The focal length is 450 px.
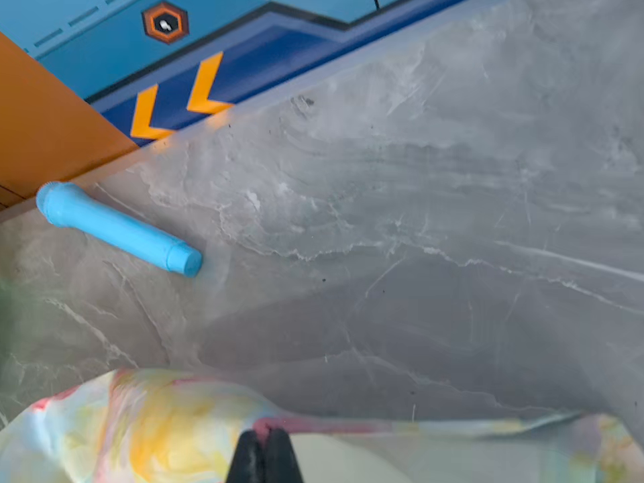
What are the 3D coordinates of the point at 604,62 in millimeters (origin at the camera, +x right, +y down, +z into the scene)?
(214, -131, 368)

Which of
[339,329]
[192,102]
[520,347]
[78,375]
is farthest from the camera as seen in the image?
[192,102]

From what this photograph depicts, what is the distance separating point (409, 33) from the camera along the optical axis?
439 millimetres

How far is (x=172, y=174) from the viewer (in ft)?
1.58

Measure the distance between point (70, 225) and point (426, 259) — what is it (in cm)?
37.4

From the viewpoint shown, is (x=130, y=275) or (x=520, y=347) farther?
(x=130, y=275)

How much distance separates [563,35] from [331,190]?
222mm

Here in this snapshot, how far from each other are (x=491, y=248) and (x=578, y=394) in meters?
0.10

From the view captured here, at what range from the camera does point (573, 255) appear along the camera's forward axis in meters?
0.33

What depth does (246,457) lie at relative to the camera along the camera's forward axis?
86 mm

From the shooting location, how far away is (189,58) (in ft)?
1.45

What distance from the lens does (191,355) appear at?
0.40m

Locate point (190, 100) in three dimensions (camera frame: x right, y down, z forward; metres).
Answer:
(-0.153, -0.152, 0.493)

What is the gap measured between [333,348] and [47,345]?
315 millimetres

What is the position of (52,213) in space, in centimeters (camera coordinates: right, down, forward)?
(-30.1, -2.9, 46.8)

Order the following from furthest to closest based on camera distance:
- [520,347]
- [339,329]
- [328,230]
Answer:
[328,230] → [339,329] → [520,347]

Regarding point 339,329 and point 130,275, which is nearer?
point 339,329

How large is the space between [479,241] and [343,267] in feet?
0.34

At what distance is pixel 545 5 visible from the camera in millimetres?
399

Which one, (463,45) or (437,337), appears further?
(463,45)

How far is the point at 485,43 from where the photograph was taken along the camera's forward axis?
15.97 inches

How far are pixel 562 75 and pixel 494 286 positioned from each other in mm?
171

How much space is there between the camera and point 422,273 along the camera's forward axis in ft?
1.18
